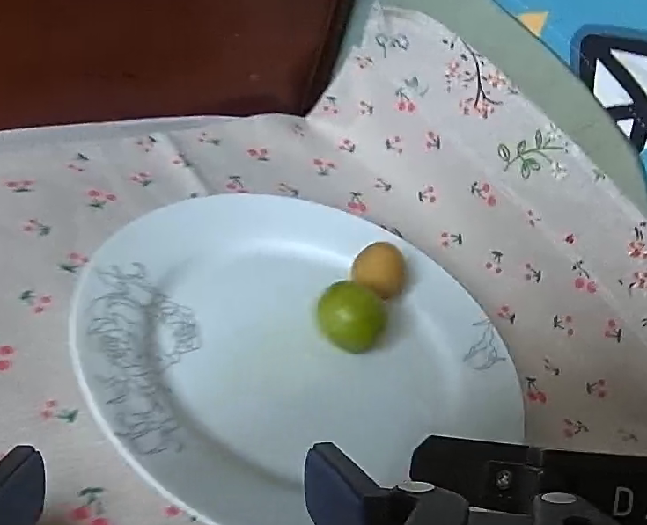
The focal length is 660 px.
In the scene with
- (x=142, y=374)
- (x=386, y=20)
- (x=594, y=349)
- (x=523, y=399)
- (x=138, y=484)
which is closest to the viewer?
(x=138, y=484)

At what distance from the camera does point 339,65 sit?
0.449 metres

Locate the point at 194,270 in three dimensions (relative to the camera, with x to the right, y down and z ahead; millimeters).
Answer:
(-60, 4, 302)

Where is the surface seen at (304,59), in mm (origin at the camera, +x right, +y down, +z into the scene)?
(-9, -138, 434)

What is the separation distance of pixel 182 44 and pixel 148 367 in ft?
0.688

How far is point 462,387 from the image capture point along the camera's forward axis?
0.299 metres

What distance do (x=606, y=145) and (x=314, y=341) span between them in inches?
7.23

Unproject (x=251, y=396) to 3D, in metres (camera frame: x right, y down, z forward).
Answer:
(-0.028, 0.053, 0.259)

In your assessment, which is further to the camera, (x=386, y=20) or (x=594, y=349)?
(x=386, y=20)

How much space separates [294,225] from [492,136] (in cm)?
12.9

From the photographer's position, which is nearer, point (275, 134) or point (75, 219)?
point (75, 219)

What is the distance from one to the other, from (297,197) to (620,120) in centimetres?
19.1

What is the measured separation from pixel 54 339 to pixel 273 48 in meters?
0.248

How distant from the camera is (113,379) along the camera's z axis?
0.230 meters

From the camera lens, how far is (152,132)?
38.2 centimetres

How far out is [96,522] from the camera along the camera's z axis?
0.198 m

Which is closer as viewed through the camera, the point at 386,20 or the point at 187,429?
the point at 187,429

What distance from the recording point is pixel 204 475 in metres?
0.215

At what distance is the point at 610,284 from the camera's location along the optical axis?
1.090 ft

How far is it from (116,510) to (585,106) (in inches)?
11.61

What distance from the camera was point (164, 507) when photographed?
0.212 m

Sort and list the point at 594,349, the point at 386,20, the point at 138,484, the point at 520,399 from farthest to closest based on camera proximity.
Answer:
the point at 386,20, the point at 594,349, the point at 520,399, the point at 138,484

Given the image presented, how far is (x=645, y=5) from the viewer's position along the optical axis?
28.8 centimetres
